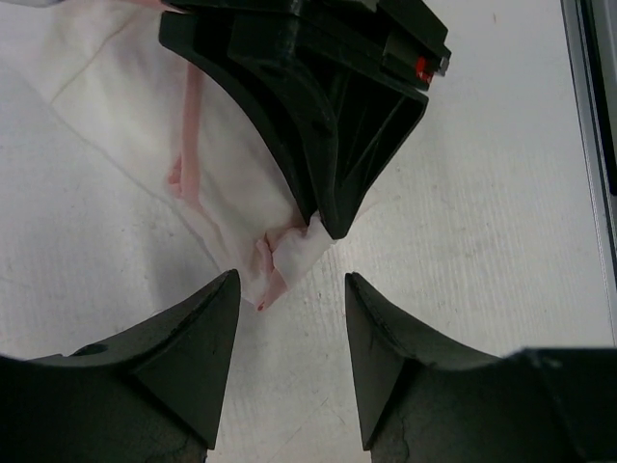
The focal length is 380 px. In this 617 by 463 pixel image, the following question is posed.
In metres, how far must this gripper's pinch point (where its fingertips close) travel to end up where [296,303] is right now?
0.069

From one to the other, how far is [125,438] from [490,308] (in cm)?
23.7

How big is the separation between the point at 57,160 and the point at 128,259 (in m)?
0.060

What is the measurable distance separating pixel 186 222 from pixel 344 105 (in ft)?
0.344

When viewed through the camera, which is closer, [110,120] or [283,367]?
[110,120]

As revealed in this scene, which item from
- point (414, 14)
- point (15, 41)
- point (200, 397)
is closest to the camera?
point (200, 397)

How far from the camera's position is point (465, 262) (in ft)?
0.792

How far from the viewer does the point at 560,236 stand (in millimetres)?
259

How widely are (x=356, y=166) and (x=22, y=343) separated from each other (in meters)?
0.182

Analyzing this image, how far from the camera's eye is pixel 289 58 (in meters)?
0.099

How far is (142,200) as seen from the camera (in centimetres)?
19.6

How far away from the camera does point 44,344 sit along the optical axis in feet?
0.608

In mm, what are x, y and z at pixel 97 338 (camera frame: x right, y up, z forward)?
(-106, -52, 191)

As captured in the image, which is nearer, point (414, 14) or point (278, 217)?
point (414, 14)

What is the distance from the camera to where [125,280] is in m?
0.194

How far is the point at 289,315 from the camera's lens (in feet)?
0.704

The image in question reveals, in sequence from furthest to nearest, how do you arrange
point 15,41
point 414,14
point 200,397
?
point 15,41
point 414,14
point 200,397

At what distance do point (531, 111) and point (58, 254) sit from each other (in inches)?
11.80

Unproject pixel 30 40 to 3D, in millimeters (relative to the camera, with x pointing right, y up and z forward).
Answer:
(-136, 96, 185)

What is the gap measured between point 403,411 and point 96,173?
18.9 cm

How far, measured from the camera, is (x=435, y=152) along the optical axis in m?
0.237

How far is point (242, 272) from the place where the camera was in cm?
20.2

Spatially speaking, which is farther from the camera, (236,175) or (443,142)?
(443,142)

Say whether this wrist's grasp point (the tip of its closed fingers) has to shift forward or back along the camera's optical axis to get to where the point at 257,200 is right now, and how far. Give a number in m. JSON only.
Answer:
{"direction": "forward", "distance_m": 0.057}

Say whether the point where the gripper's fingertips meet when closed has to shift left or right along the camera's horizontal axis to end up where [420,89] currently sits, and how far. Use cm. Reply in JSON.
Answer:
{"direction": "right", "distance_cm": 5.4}

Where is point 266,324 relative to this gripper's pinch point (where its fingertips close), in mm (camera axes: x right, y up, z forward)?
(-17, -32, 62)

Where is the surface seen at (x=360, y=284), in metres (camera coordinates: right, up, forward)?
(0.018, -0.016, 0.127)
